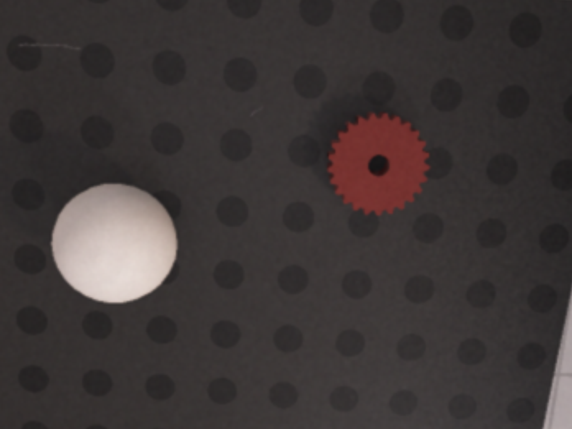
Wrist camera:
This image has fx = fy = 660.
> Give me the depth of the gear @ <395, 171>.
approx. 0.329 m
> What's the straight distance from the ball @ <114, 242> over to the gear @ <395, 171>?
approx. 0.137 m
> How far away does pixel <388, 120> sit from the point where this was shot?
approx. 0.324 m
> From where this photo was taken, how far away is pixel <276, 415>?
approx. 0.375 m
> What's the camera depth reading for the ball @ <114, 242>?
approx. 0.298 m
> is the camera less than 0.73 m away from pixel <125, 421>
yes
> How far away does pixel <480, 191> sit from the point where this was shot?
approx. 0.345 m
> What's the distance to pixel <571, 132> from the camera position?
approx. 0.338 m
